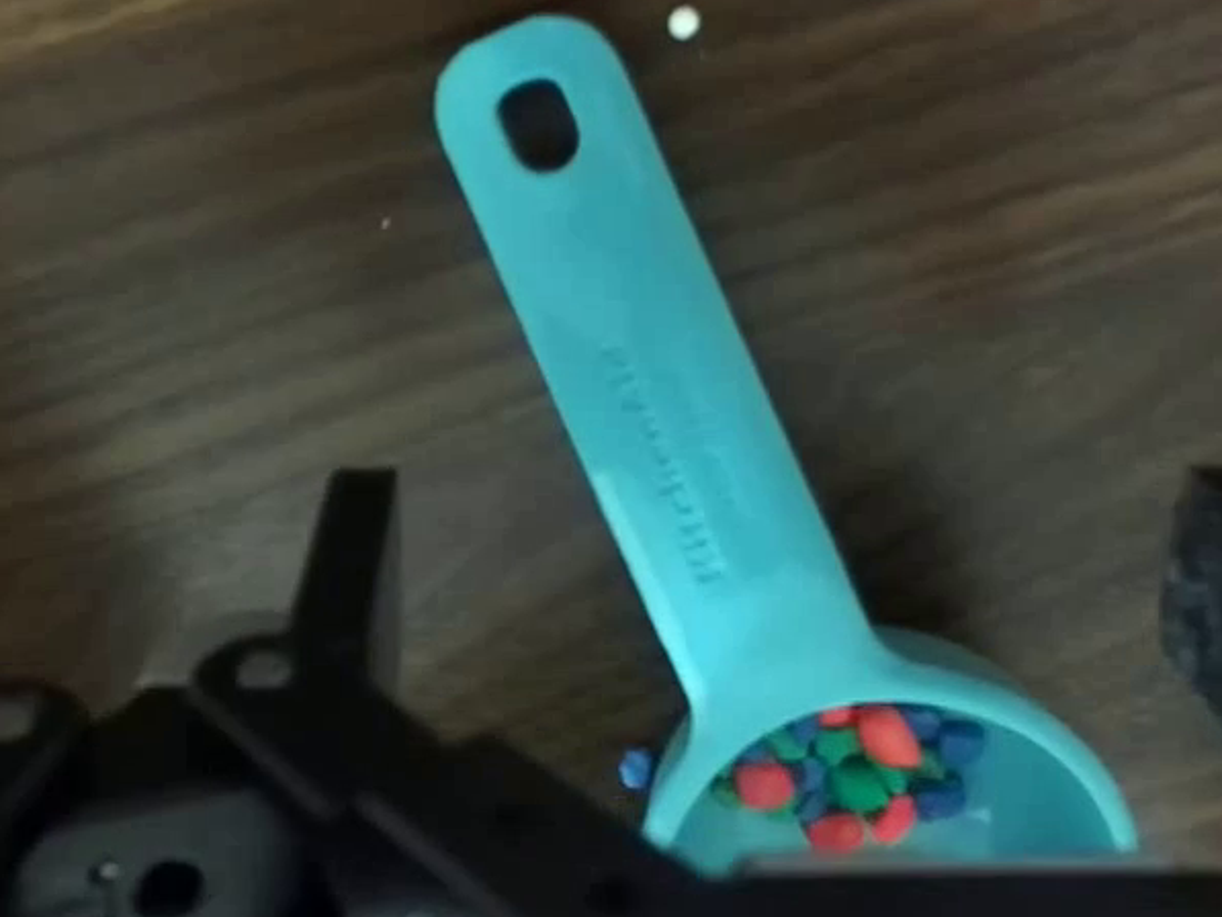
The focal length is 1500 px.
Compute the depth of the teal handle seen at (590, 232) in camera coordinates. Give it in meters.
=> 0.166 meters
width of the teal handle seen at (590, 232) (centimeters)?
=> 2.2 centimeters
